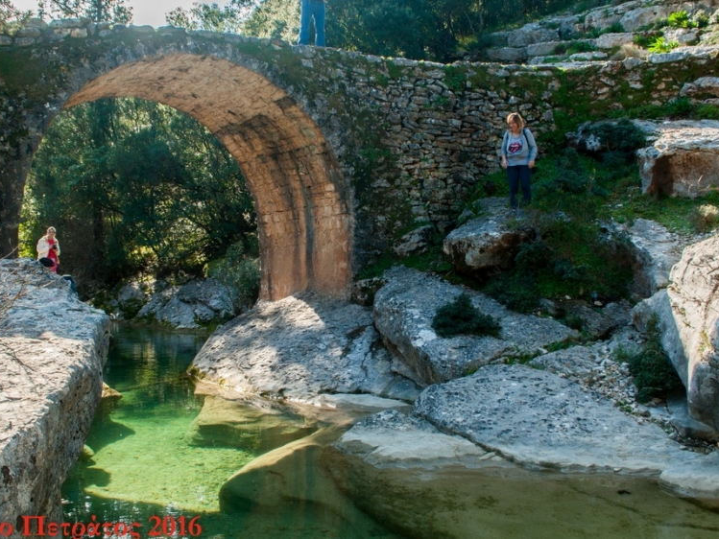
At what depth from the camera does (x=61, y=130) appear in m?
22.2

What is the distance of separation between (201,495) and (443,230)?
6.29 m

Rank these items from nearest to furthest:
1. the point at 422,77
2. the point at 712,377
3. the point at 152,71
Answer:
the point at 712,377
the point at 152,71
the point at 422,77

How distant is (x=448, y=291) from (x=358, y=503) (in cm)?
441

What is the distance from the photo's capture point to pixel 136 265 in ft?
73.6

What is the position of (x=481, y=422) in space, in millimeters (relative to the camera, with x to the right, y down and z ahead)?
(1032, 1298, 5826)

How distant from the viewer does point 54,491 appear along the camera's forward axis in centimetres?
359

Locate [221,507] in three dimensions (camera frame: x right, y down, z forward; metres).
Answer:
(-0.96, 1.65, 4.72)

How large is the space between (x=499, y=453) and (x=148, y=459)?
9.81 ft

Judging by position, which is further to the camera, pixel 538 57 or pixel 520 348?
pixel 538 57

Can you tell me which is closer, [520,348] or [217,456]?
[217,456]

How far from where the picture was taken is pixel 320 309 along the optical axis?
1027 cm

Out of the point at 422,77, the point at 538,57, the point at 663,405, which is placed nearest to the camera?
the point at 663,405

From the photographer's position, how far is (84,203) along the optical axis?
71.4 feet

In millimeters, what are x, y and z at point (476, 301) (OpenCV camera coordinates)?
(1424, 391, 8368)

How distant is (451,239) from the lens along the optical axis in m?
8.98

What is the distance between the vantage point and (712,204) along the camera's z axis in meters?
8.25

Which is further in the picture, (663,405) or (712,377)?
(663,405)

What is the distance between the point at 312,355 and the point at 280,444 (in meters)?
2.68

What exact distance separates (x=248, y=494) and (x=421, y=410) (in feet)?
6.47

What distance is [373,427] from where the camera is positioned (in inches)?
237

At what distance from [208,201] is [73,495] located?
54.5 feet

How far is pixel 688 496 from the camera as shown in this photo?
456cm
